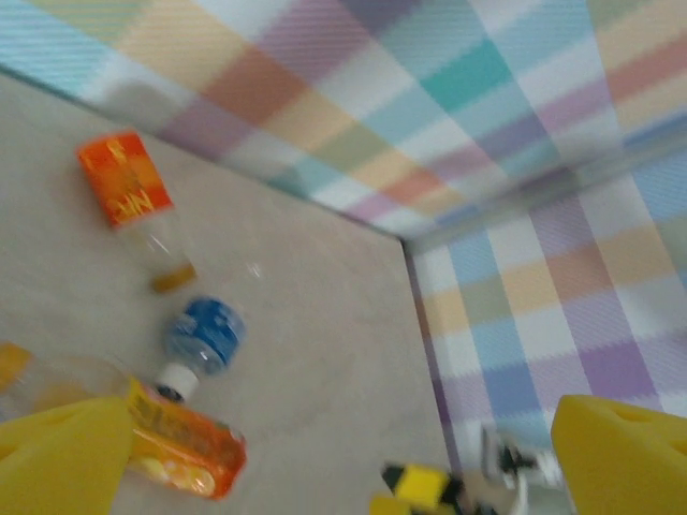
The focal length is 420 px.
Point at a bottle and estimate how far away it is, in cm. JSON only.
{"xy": [120, 171], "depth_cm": 37.0}
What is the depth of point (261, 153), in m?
0.562
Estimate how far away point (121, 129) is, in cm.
45.0
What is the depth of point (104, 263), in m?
0.388
